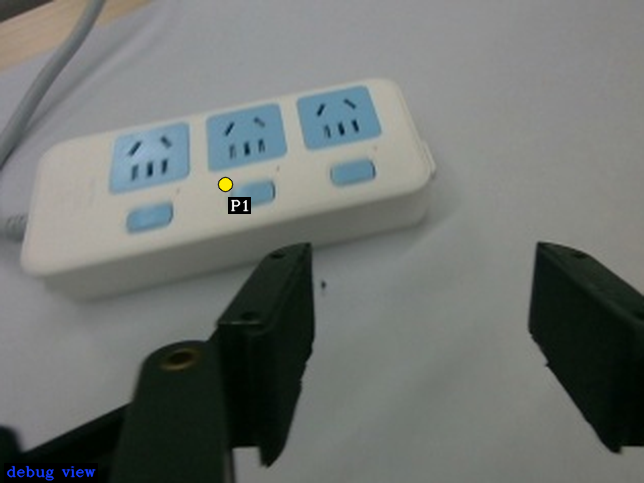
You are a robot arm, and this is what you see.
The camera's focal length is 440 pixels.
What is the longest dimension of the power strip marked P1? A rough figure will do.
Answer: About 7 inches
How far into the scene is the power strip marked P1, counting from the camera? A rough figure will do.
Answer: About 7 inches
